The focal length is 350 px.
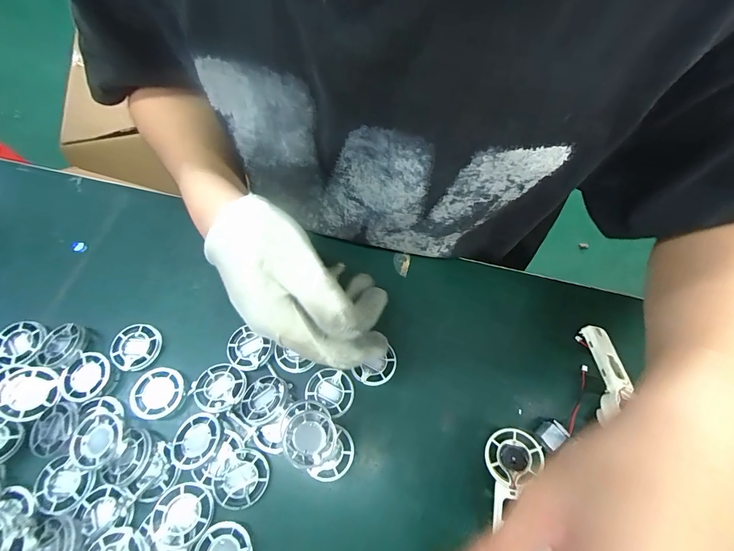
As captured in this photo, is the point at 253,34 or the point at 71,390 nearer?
the point at 253,34

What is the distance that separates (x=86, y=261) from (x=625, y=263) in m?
1.381

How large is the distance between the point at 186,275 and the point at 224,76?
19.7cm

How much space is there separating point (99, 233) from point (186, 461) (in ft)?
0.793

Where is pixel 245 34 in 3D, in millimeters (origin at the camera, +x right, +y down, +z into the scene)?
(-66, -131, 193)

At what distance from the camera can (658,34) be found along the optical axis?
0.164 meters

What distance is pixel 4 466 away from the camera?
0.268 metres

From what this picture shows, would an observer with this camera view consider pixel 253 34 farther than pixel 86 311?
No

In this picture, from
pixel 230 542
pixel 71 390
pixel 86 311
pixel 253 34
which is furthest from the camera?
pixel 86 311

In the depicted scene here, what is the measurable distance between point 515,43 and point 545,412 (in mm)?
267

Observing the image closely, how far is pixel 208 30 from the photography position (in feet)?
0.641

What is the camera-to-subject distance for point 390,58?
18.1 centimetres

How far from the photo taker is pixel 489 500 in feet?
0.892

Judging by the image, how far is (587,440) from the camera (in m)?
0.159

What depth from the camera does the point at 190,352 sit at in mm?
305

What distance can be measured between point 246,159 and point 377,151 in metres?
0.100

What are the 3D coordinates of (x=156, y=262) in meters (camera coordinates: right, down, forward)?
(-0.207, -0.013, 0.349)

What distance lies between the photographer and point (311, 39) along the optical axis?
18.4 cm

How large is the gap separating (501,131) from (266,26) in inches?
5.54

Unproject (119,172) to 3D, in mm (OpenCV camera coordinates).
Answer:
(-736, -307, 1052)

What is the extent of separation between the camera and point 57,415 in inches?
10.91

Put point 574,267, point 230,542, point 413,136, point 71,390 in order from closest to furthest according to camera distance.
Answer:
point 413,136 < point 230,542 < point 71,390 < point 574,267

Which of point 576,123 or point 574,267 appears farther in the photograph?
point 574,267
